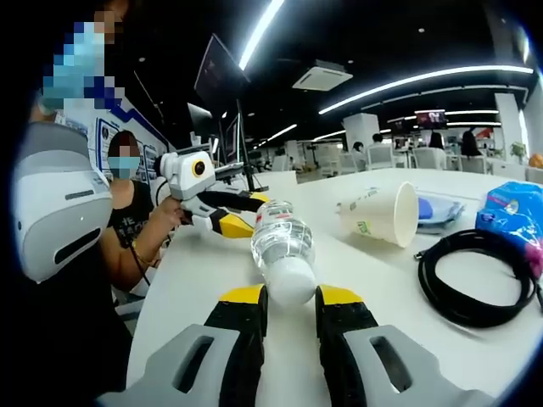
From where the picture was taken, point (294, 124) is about 504 cm away.
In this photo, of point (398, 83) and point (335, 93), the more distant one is point (335, 93).
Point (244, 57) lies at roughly 190 cm from the camera.
